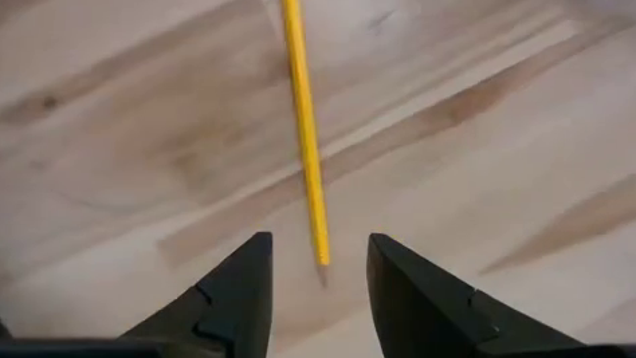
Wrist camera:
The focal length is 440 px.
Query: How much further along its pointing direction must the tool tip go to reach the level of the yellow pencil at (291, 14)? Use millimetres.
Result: Around 123 mm
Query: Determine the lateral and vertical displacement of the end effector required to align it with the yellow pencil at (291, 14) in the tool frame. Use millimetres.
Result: 9 mm left, 59 mm up
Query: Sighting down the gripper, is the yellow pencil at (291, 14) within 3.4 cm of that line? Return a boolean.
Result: False
